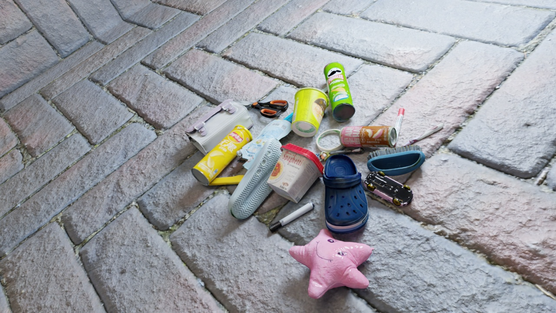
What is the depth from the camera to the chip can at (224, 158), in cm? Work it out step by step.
Edges: (199, 182), (251, 133)
Physical size across the line of sight: about 21.9 cm
Apparent size = sqrt((251 - 199)^2 + (182 - 133)^2) = 71 px
Focal length: about 400 px
Distance = focal length * physical size / apparent size = 400 * 21.9 / 71 = 123.4 cm
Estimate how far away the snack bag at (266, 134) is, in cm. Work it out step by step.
Edges: (237, 155), (291, 117)
Physical size across the line of sight: about 20.3 cm
Apparent size = sqrt((291 - 237)^2 + (155 - 117)^2) = 66 px
Distance = focal length * physical size / apparent size = 400 * 20.3 / 66 = 123.0 cm
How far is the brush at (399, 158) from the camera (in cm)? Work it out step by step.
Edges: (366, 165), (425, 157)
Physical size across the line of sight: about 15.0 cm
Apparent size = sqrt((425 - 366)^2 + (165 - 157)^2) = 60 px
Distance = focal length * physical size / apparent size = 400 * 15.0 / 60 = 100.0 cm
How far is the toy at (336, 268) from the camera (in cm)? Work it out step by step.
Edges: (288, 250), (372, 250)
Physical size across the line of sight: about 18.4 cm
Apparent size = 372 - 288 = 84 px
Distance = focal length * physical size / apparent size = 400 * 18.4 / 84 = 87.6 cm
